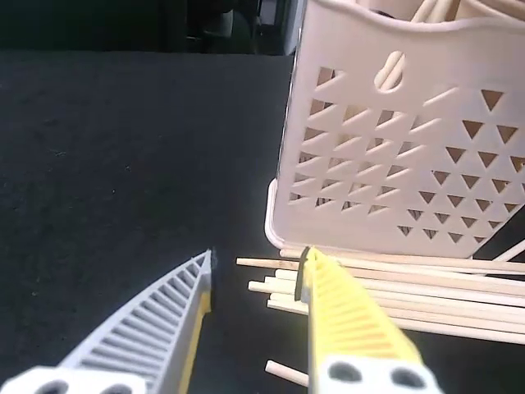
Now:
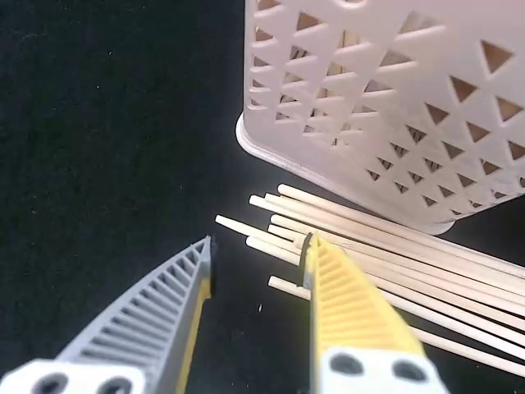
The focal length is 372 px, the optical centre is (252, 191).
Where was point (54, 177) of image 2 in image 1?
[61, 260]
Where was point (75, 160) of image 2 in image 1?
[83, 246]
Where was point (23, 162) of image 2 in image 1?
[34, 246]
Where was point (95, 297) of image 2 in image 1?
hidden
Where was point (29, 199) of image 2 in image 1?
[33, 279]
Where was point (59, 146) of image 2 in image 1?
[71, 233]
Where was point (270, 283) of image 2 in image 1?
[267, 368]
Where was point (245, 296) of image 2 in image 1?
[241, 383]
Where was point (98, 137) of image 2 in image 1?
[108, 227]
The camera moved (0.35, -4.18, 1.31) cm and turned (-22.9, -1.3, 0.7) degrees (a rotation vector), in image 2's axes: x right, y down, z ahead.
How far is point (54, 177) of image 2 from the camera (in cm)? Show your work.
In image 1: (61, 260)
Lens distortion: small
Without the rotation = (61, 260) rotated by (22.9, 1.3, -0.7) degrees = (71, 112)
Disparity in y = 112 - 177 = -65 px
Pixels from centre = 112 - 191 = -79 px
Depth = (focal length · move down - pixels from centre · move ahead) / disparity = (372 · (-4.18) - (-79) · 1.31) / (-65) = (-1554.96 - (-103.49)) / (-65) = -1451.47 / (-65) = 22.3 cm
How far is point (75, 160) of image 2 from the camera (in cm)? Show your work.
In image 1: (83, 246)
Lens distortion: small
Without the rotation = (83, 246) rotated by (22.9, 1.3, -0.7) degrees = (90, 97)
Disparity in y = 97 - 160 = -63 px
Pixels from centre = 97 - 191 = -94 px
Depth = (focal length · move down - pixels from centre · move ahead) / disparity = (372 · (-4.18) - (-94) · 1.31) / (-63) = (-1554.96 - (-123.14)) / (-63) = -1431.82 / (-63) = 22.7 cm
